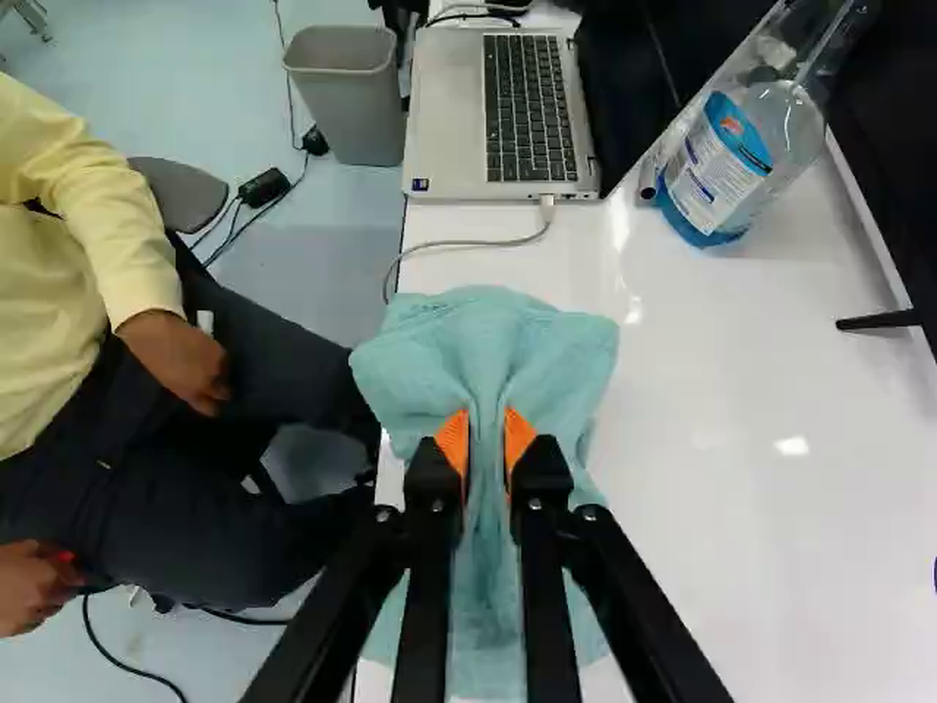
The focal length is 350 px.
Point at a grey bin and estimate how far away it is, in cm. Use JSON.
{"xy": [362, 51], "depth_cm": 121.9}
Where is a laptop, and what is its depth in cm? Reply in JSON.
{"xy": [524, 113], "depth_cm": 42.9}
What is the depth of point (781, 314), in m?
0.35
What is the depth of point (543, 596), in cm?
9.7
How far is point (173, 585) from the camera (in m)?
0.44
